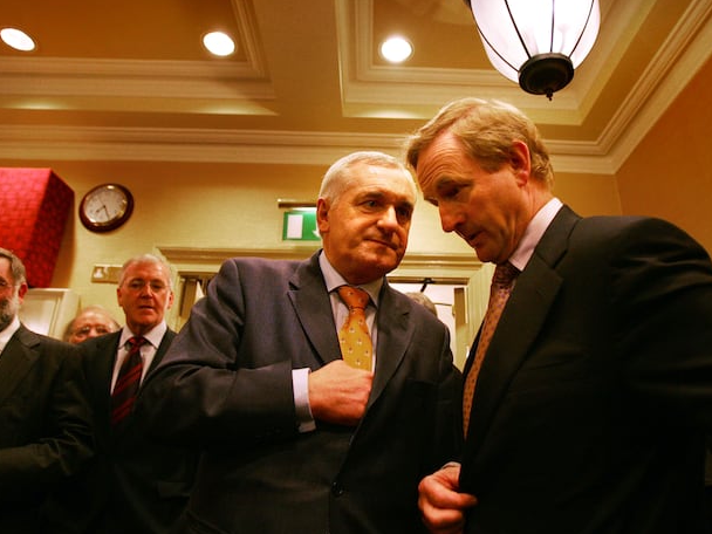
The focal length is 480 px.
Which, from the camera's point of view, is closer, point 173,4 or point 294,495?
point 294,495

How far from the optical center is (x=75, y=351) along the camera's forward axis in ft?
7.53

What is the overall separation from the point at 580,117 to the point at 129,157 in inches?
145

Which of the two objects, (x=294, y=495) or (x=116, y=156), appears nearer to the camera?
(x=294, y=495)

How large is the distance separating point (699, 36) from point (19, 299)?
393cm

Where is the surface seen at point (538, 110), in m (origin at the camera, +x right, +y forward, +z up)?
(1.43, 3.63, 1.23)

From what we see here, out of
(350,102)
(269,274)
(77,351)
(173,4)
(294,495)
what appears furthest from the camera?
(350,102)

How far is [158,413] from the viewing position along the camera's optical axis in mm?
1055

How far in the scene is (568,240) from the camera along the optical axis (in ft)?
3.00

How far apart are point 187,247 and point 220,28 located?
161 cm

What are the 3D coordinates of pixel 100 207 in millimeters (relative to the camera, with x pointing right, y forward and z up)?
(-2041, 3957, 476)

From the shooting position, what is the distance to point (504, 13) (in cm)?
153

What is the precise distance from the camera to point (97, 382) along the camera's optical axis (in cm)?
239

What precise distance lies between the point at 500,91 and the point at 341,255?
2.83 m

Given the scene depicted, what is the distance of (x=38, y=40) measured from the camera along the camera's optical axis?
139 inches

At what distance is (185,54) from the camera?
141 inches

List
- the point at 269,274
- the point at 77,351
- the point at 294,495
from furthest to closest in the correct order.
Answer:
1. the point at 77,351
2. the point at 269,274
3. the point at 294,495

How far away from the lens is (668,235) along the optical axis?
72 centimetres

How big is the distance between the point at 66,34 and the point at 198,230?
5.26 ft

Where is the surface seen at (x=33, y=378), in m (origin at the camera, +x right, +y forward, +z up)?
(-1.33, 2.07, -0.46)

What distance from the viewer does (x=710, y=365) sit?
23.5 inches

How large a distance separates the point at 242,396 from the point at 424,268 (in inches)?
111

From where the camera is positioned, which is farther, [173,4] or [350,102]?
[350,102]
